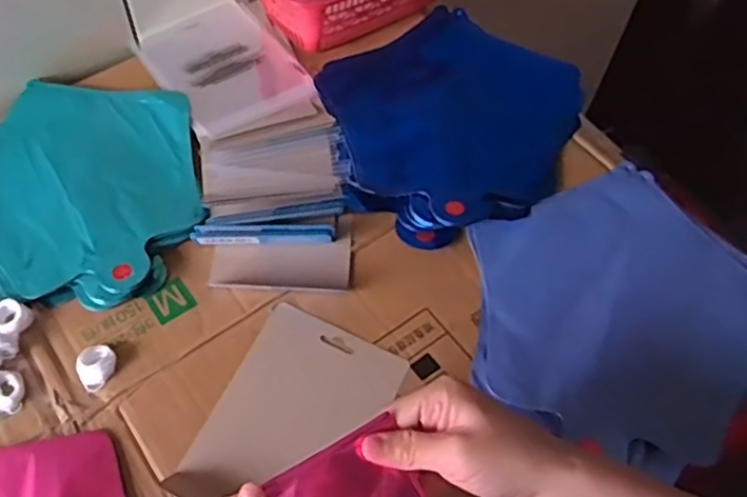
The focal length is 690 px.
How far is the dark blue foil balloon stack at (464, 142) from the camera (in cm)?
64.0
